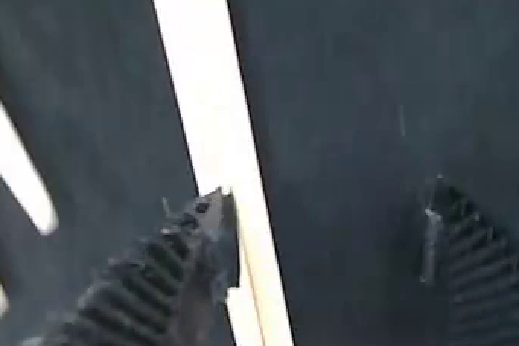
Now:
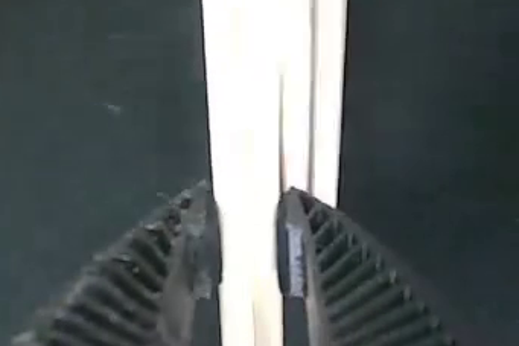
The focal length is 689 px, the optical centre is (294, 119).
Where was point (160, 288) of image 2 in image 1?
on the gripper
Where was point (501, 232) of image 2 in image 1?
[267, 2]
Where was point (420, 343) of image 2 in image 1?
on the gripper
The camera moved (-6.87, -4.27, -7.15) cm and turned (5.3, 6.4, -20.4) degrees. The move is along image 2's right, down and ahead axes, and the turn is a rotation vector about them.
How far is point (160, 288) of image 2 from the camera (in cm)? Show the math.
In image 1: it moves with the camera, so can't triangulate
Depth ≈ 10.2 cm
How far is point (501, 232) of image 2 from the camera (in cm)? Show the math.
In image 1: (267, 2)
Lens distortion: small
Corrected for the turn = (267, 2) rotated by (-5.3, -6.4, 20.4) degrees = (223, 49)
Disparity in x = 223 - 501 = -278 px
Pixels from centre = 223 - 294 = -71 px
Depth = (focal length · move right - pixels from centre · move ahead) / disparity = (689 · (-6.87) - (-71) · (-7.15)) / (-278) = (-4733.43 - 507.65) / (-278) = -5241.08 / (-278) = 18.9 cm
